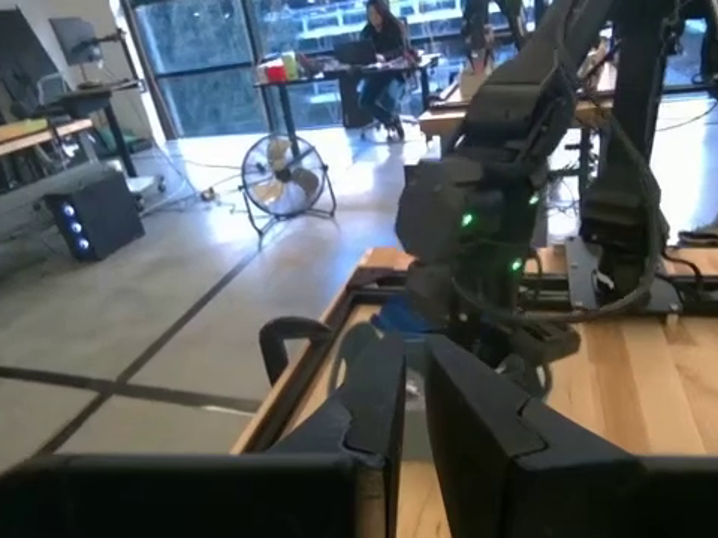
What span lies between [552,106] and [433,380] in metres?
0.335

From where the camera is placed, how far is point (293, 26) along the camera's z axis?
4.474 meters

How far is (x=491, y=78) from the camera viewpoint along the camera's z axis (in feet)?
1.313

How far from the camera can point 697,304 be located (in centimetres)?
57.3

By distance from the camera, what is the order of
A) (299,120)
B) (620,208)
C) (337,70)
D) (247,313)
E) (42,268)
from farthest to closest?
(299,120) → (337,70) → (42,268) → (247,313) → (620,208)

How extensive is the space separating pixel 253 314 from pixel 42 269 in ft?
6.452

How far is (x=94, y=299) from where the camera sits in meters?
2.888

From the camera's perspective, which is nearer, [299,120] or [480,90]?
[480,90]

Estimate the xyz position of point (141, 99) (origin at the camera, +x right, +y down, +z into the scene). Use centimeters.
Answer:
(-217.4, -170.0, 491.4)

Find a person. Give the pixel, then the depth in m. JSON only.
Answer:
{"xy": [382, 33], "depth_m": 3.907}

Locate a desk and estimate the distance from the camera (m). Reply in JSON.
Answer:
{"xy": [344, 75], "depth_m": 3.939}

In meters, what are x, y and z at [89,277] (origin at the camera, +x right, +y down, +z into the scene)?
(-1.754, 0.054, 3.196)

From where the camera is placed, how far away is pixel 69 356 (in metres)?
2.369

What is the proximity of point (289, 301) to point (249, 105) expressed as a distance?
3.156m

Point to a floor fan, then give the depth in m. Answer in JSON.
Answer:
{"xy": [284, 177], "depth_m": 3.446}

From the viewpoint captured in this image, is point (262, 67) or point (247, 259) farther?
point (262, 67)

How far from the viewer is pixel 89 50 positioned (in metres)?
3.904

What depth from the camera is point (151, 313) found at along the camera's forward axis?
2649 millimetres

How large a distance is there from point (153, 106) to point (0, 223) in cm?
231.9

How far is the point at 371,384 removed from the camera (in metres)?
0.077
